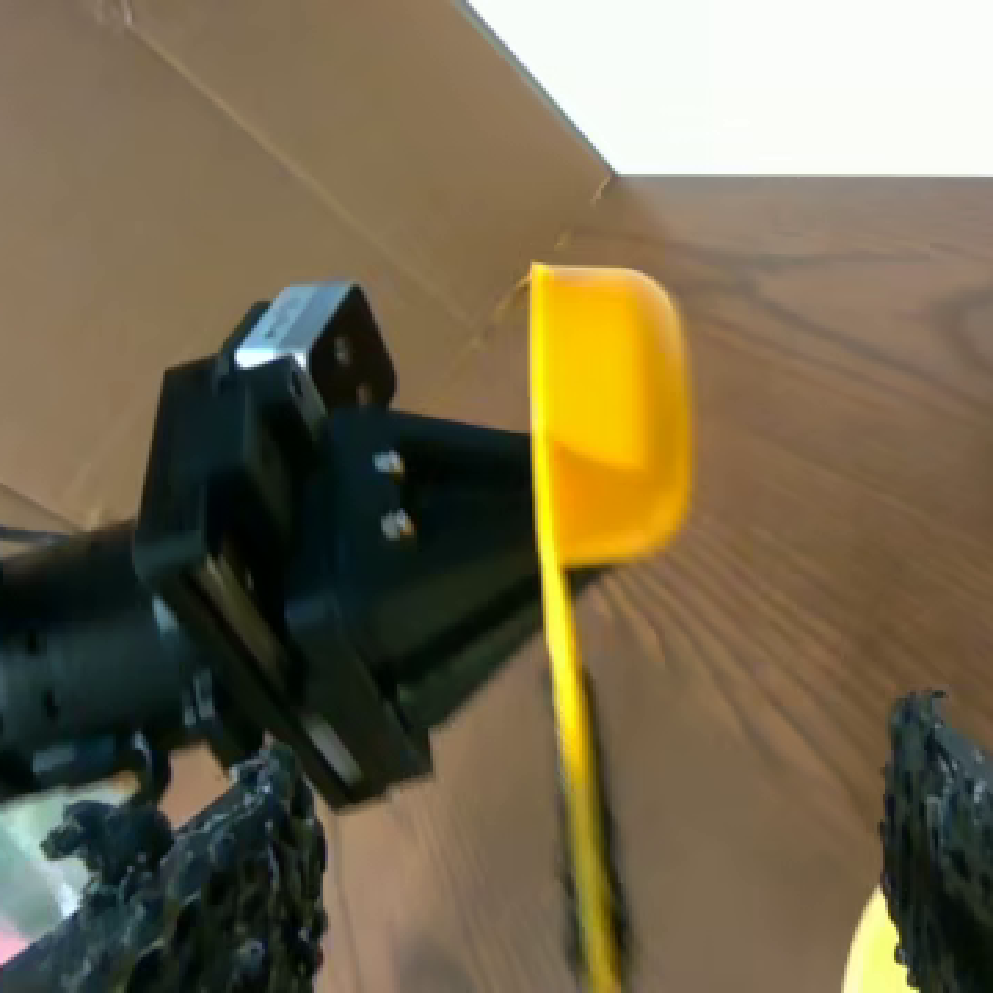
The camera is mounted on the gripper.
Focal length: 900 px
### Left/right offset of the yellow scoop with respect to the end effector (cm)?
0.7 cm right

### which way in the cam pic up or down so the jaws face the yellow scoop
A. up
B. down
A

